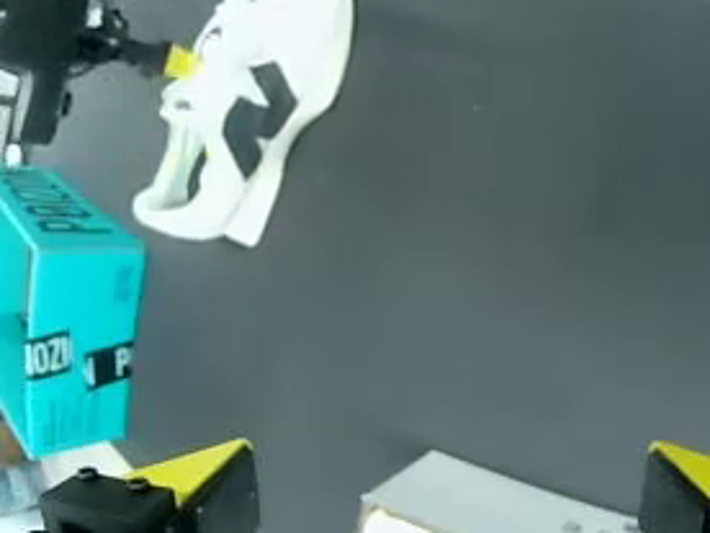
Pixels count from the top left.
From the lens, the point at (x=595, y=526) is about 0.323 m away.
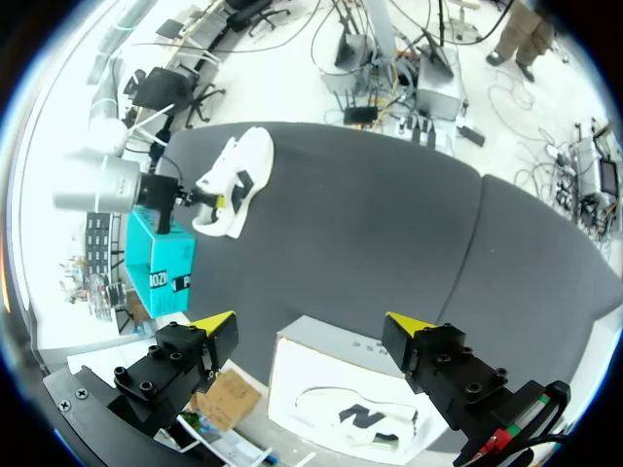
From the lens, the point at (x=183, y=89) is about 1.304 m away.
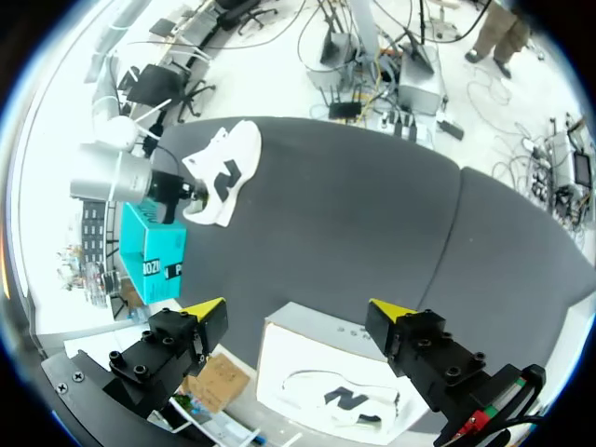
From the lens, the point at (x=291, y=140) is about 0.431 m away.
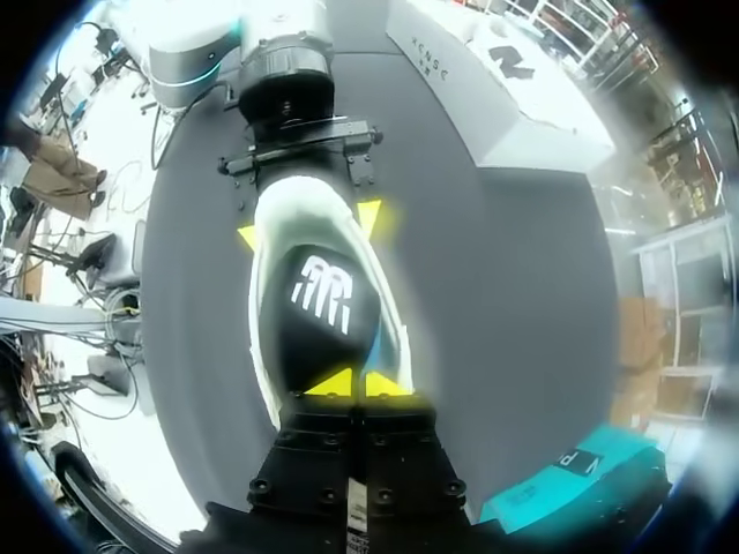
From the lens, the point at (x=494, y=294) is about 0.225 m away.
